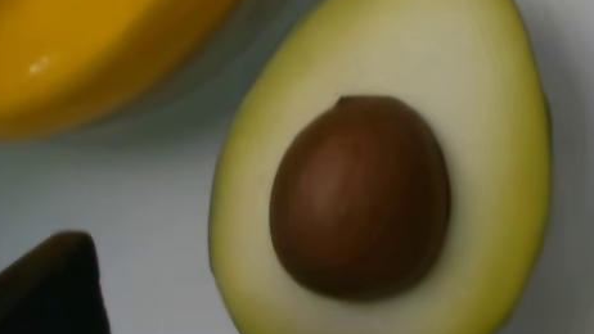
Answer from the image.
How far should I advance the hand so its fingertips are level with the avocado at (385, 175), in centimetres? 1.1
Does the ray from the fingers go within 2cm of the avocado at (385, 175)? Yes
